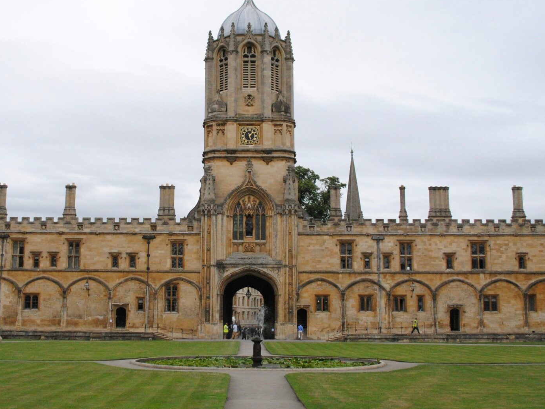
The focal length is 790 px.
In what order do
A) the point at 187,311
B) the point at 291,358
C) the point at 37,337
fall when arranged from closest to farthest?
1. the point at 291,358
2. the point at 37,337
3. the point at 187,311

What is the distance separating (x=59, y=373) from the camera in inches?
891

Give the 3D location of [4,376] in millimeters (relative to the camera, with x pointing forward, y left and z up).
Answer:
(21595, 7341, -4700)

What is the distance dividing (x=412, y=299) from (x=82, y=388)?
139 feet

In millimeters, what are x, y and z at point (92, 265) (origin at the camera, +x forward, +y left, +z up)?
(57919, 13288, -4490)

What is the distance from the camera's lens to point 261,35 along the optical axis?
60768mm

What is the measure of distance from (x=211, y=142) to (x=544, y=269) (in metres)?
26.1

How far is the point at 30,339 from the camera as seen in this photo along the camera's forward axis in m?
45.5

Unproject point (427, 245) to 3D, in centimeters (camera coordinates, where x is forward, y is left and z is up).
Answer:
(5921, -1133, -294)

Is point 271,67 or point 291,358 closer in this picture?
point 291,358

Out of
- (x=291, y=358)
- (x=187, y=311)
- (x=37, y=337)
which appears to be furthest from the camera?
(x=187, y=311)

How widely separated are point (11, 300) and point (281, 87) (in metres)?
25.7

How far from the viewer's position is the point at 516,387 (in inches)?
810

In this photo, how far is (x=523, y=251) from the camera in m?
59.5

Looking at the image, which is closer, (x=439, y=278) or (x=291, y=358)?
(x=291, y=358)

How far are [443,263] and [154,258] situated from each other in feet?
69.3

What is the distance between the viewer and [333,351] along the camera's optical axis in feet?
124

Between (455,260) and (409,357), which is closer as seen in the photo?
(409,357)

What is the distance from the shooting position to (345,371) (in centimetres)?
2523

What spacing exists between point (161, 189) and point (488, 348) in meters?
31.5

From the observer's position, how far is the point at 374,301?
191 feet

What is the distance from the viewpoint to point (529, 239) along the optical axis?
59.6 meters

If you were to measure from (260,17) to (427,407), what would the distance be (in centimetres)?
4968
